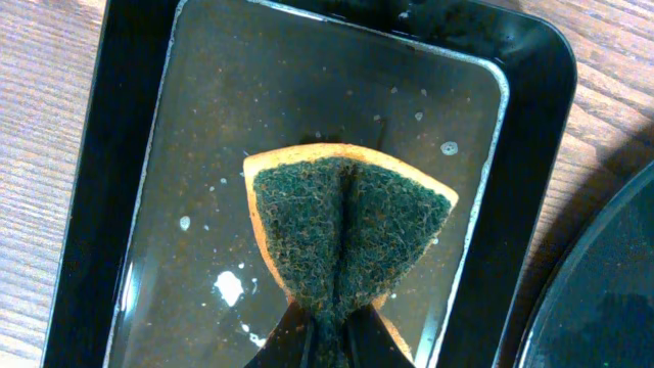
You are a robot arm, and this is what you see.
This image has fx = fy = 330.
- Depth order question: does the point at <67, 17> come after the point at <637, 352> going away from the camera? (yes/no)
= no
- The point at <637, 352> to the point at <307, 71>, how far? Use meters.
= 0.243
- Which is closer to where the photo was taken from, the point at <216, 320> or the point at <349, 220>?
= point at <349, 220>
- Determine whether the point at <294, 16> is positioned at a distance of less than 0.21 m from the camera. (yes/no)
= yes
